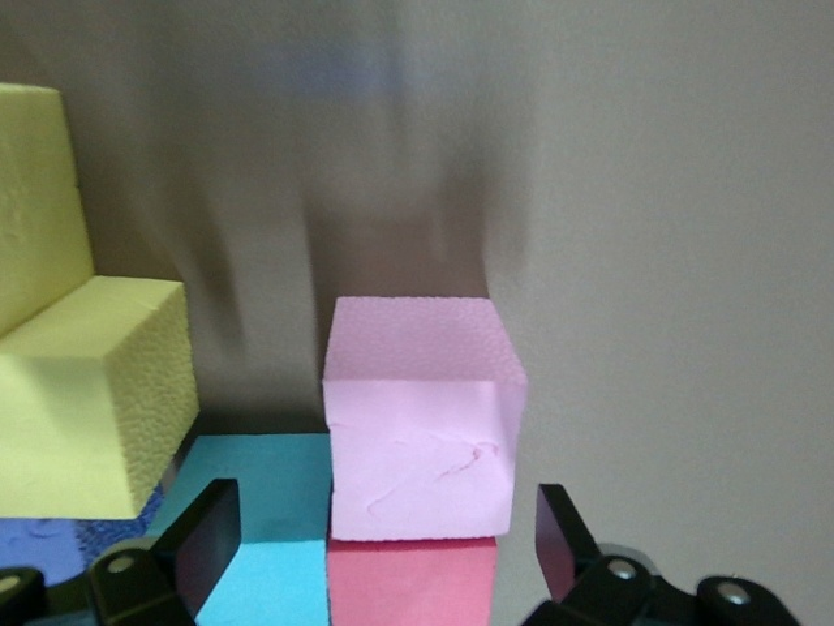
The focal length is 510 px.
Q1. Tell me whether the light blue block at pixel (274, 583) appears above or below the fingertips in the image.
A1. Below

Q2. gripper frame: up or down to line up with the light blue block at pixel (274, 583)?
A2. Down

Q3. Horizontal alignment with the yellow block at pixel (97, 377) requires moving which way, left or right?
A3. Left

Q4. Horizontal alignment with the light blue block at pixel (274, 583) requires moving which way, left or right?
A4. Left

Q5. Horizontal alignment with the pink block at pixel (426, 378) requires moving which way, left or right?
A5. Right

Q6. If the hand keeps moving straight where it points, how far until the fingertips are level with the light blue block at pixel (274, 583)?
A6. 8 mm

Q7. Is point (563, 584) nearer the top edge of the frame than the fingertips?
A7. No

